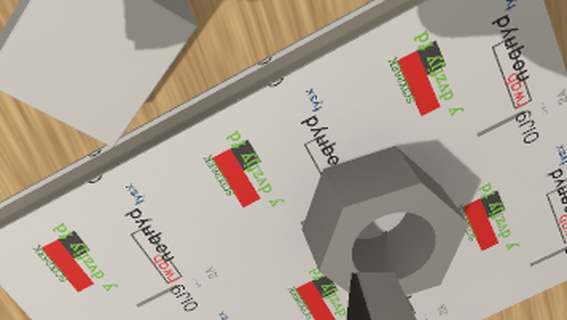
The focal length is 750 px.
Taking depth into account, the nut at column 371, row 198 and the block at column 89, row 39 are 3in apart.
Of the two, the block at column 89, row 39 and the book at column 234, row 179, the farther is the book.
From where the picture was taken, the nut at column 371, row 198 is about 8in away.
Pixel column 160, row 23 appears at a camera distance of 7in.
The distance between the camera and pixel column 381, row 185 comes out to 8in.
Pixel column 386, row 102 lies at a distance from the book at column 234, row 179 of about 2in.
Pixel column 109, row 258 appears at a camera distance of 9in.
